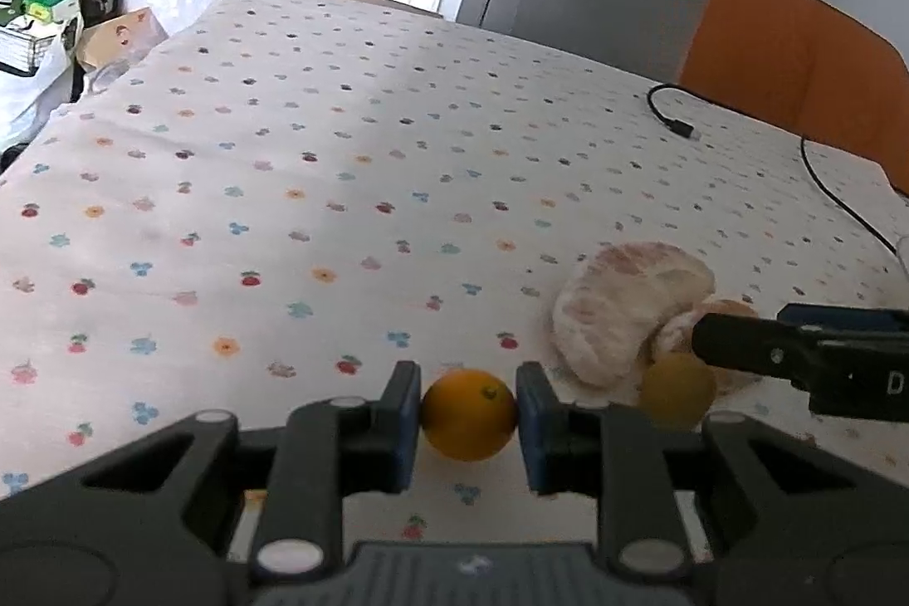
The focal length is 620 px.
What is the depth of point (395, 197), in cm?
26.5
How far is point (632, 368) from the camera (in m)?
0.215
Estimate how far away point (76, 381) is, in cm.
14.1
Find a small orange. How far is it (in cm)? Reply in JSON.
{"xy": [467, 415], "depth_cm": 13.5}
